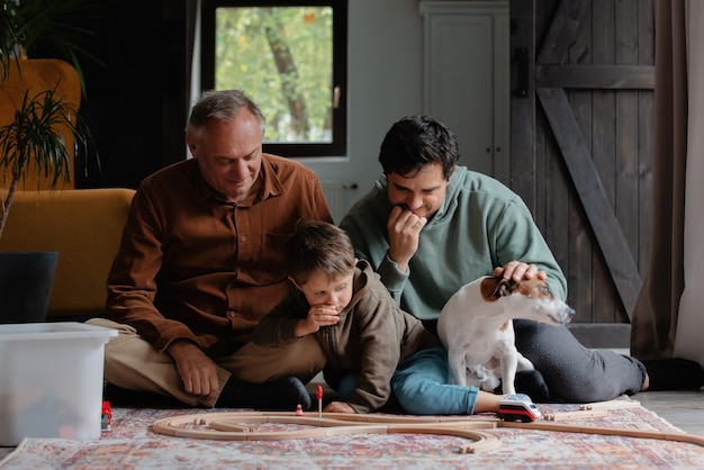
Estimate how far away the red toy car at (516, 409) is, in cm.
217.6
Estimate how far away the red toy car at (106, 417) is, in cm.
215.8
